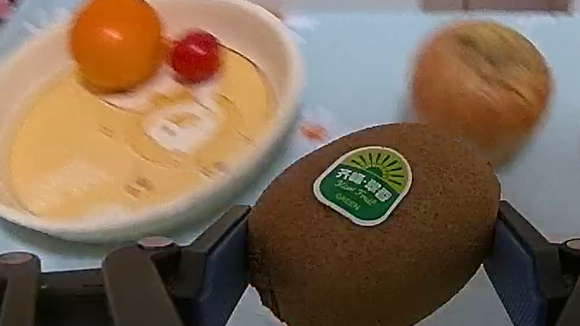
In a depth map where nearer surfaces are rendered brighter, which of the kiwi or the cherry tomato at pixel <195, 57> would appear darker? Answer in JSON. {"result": "the cherry tomato"}
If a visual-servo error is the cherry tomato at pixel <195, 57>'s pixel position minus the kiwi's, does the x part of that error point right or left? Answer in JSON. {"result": "left"}
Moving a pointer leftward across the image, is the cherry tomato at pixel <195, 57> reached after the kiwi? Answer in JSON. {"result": "yes"}
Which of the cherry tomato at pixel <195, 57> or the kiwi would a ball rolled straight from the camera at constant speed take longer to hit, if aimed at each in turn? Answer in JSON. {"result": "the cherry tomato"}
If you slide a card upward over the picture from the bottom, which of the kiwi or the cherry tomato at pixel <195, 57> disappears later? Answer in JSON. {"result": "the cherry tomato"}
